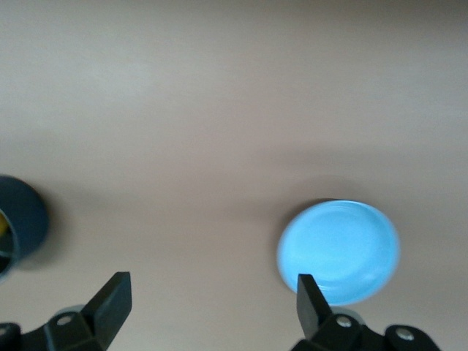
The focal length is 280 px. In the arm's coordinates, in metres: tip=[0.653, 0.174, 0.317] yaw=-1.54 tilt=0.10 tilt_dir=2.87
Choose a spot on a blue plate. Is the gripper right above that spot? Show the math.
Blue plate: at (341, 241)
Where the gripper would land: (232, 172)
Error right in the image: about 0.189 m
Error up in the image: about -0.124 m
Image right, in the arm's axes = (cos(yaw), sin(yaw)) = (cos(-1.54), sin(-1.54)) = (0.031, -1.000)
Image up, in the arm's axes = (-sin(yaw), cos(yaw)) = (1.000, 0.031)
Move = error right * image right + error up * image up = 0.189 * (0.031, -1.000) + (-0.124) * (1.000, 0.031) = (-0.118, -0.193) m
Target = tip + move = (0.653, 0.174) + (-0.118, -0.193) = (0.535, -0.019) m
Distance to move = sqrt((-0.118)^2 + (-0.193)^2) = 0.226 m
Lined up (within 0.02 m)? 0.226 >= 0.02, so no
